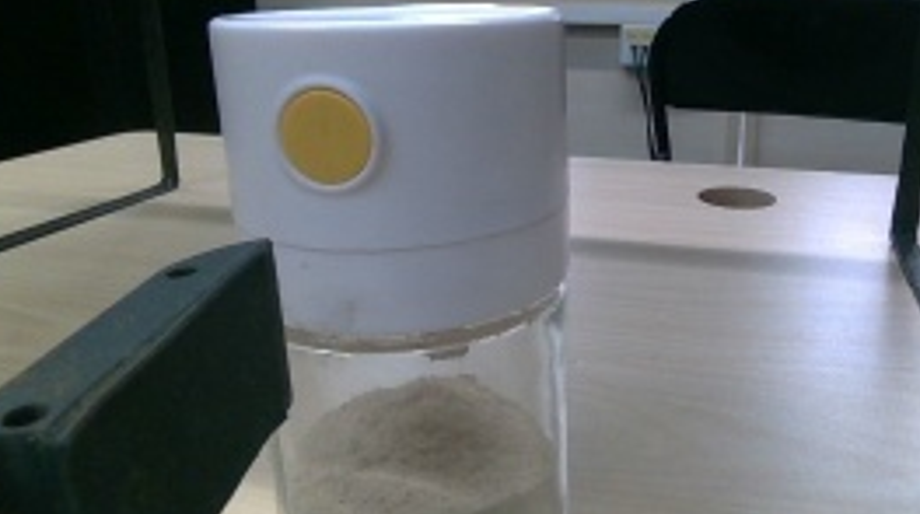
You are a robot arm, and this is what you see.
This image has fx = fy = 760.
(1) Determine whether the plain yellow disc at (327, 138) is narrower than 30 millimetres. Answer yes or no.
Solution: yes
